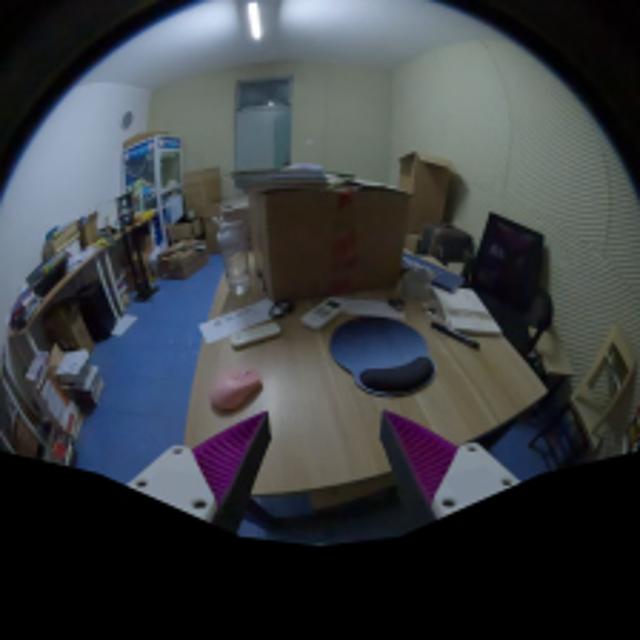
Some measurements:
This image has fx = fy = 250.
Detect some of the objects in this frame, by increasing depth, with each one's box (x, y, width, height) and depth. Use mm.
- pink computer mouse: [209, 369, 54, 42], 417 mm
- blue mouse pad: [329, 317, 105, 80], 521 mm
- white remote control: [231, 323, 49, 26], 571 mm
- white paper sheet: [200, 300, 71, 43], 597 mm
- large cardboard box: [249, 186, 160, 114], 608 mm
- clear plastic bottle: [214, 217, 35, 80], 635 mm
- white remote control: [300, 297, 40, 32], 641 mm
- open notebook: [434, 289, 69, 45], 660 mm
- white paper sheet: [334, 297, 72, 23], 700 mm
- black office chair: [463, 211, 91, 152], 1241 mm
- white paper sheet: [111, 314, 26, 23], 1818 mm
- large cardboard box: [397, 151, 54, 83], 1860 mm
- large cardboard box: [157, 240, 52, 40], 2425 mm
- large cardboard box: [183, 169, 40, 48], 2688 mm
- large cardboard box: [166, 217, 40, 26], 2795 mm

